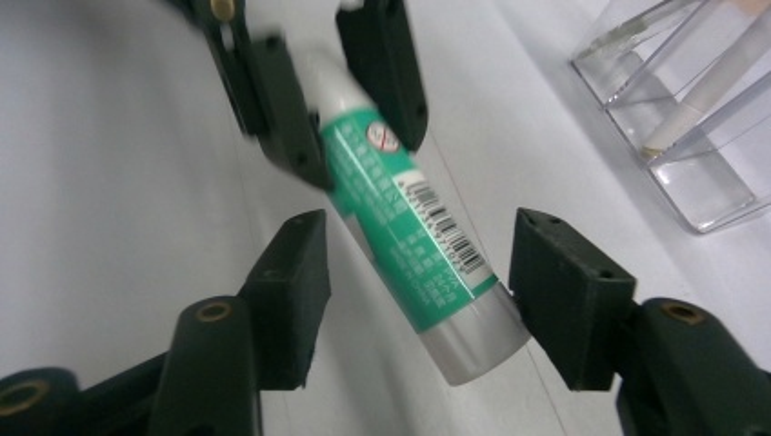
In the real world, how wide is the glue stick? 22 mm
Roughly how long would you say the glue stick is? 88 mm
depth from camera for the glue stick 92 mm
